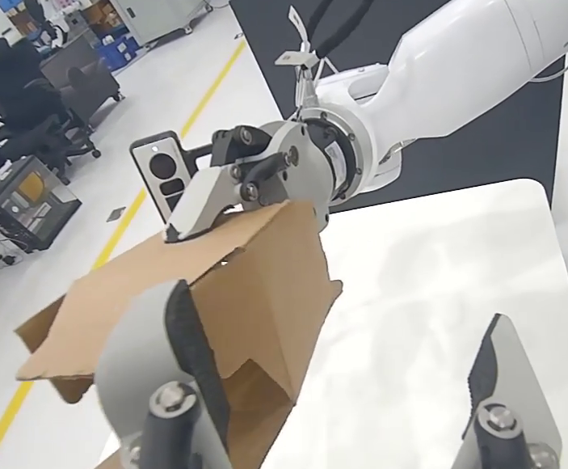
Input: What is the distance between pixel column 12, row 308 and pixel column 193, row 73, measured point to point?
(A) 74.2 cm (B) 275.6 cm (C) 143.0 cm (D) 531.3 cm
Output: B
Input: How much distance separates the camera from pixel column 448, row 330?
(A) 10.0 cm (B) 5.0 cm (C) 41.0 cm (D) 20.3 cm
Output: C
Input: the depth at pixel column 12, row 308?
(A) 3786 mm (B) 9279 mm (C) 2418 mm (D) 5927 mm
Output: C
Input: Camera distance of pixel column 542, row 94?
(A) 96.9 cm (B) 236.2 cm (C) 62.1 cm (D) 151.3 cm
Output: A
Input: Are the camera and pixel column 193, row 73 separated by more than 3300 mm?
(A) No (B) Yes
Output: B
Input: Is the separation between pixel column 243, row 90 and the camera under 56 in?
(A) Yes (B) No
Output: B
